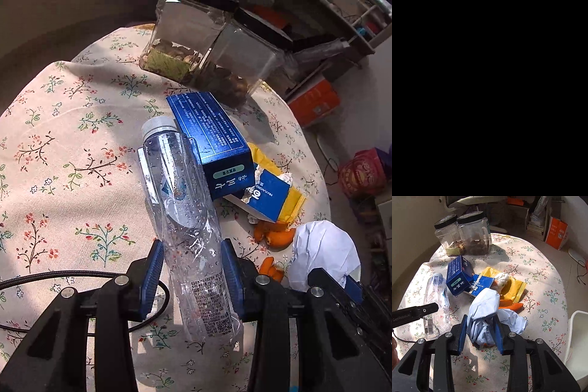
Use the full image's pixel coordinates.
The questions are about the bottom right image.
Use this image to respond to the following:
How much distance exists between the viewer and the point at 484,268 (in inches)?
11.39

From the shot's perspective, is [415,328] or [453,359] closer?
[453,359]

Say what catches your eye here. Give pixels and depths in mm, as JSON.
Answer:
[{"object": "crumpled blue paper", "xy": [484, 315], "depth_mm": 97}]

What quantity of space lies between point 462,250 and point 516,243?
0.749 ft

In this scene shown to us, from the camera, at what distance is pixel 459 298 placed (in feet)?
0.823

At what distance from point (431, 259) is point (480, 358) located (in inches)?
18.29

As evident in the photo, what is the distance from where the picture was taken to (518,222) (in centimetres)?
107.3

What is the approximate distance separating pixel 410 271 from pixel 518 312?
4.047ft

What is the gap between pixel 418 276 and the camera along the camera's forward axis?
331 mm

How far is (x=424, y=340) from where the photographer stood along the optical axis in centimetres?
5.9

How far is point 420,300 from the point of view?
26.4 centimetres

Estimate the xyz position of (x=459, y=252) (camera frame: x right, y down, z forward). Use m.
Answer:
(-0.119, -0.168, 0.331)

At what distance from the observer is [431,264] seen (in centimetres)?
34.3

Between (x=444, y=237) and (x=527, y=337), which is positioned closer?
(x=527, y=337)

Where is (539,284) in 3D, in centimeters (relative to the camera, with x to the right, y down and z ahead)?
(14.4, -2.7, 24.1)

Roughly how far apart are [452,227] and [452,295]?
0.234 metres

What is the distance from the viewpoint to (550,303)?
0.212 meters

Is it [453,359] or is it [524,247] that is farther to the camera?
[524,247]
